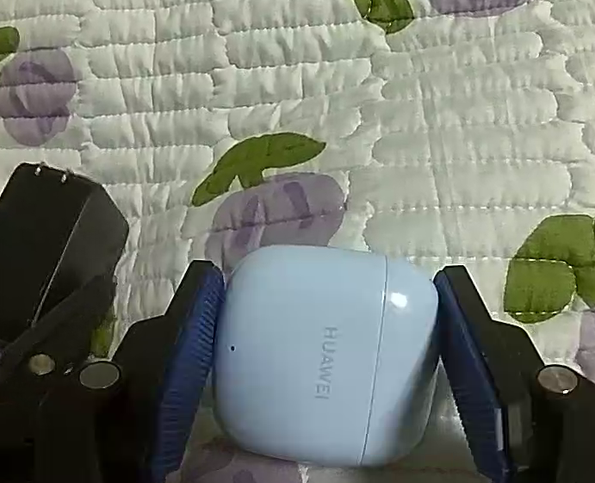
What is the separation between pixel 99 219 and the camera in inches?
7.25

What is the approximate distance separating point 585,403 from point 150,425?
2.64 inches

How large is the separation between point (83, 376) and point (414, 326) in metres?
0.07

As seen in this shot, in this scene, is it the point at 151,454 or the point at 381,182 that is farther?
the point at 381,182

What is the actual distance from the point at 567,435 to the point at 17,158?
23.6 cm

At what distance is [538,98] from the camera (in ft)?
0.49

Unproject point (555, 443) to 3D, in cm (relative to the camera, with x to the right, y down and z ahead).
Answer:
(3.7, 3.2, 6.9)

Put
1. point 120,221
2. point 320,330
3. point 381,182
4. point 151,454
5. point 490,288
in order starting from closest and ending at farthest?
point 151,454
point 320,330
point 490,288
point 381,182
point 120,221

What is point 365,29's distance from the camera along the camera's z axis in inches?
7.44

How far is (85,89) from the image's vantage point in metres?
0.21

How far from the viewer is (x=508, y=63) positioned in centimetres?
16.1

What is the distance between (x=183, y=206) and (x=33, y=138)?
87mm

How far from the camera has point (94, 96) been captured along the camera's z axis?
0.21 meters

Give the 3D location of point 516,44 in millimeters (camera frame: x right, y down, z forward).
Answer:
(76, -66, 164)

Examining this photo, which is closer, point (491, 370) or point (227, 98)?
point (491, 370)

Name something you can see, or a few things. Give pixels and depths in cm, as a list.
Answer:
- adapter (42,248): 16.8 cm

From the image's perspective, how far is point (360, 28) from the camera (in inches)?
7.45

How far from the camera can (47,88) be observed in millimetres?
211
